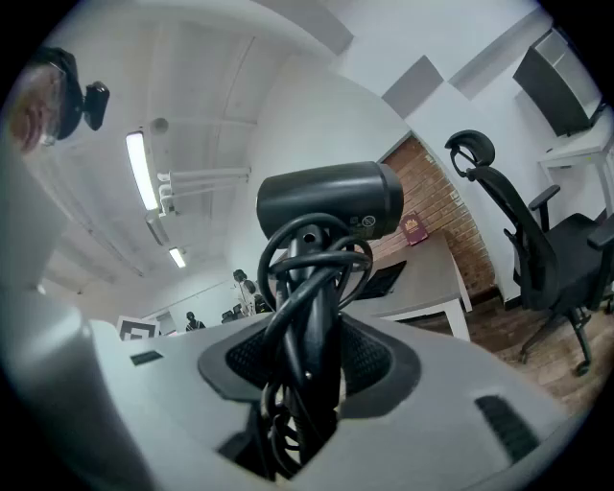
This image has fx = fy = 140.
Could you estimate how far the hair dryer at pixel x=332, y=205 is from the camera? Use m. Number only. -> 0.11
I want to know how far the point at x=264, y=132 is from the camera. Use m. Number only. -> 1.67
The hair dryer at pixel x=332, y=205 is how far from the point at x=335, y=226? Use m. Number only. -> 0.02
Say whether the point at x=205, y=216 sits closer to the lens than the point at x=185, y=208 does. -> No
What distance separates the point at x=335, y=226 from the camera? Use m. Number only. -> 0.11
Which is at a greater distance from the camera, the point at x=272, y=183 or the point at x=203, y=230? -> point at x=203, y=230
What's the range from the camera to the point at x=212, y=162? Use m. Number only. -> 1.97
